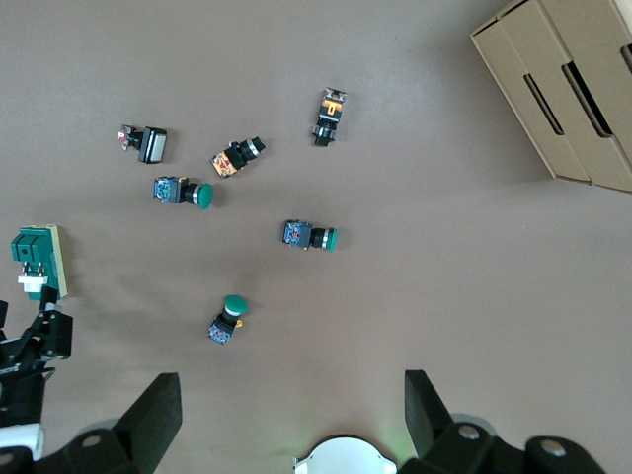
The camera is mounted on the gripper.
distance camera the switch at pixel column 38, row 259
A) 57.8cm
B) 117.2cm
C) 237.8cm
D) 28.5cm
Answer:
A)
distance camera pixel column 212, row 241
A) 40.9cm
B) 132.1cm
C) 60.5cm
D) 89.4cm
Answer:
C)
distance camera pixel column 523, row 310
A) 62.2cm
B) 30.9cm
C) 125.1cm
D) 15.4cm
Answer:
A)
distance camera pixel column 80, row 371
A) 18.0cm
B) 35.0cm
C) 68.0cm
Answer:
C)
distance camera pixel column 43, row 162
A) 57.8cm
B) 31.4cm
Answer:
A)
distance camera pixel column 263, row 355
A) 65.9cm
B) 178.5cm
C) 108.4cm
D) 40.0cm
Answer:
A)
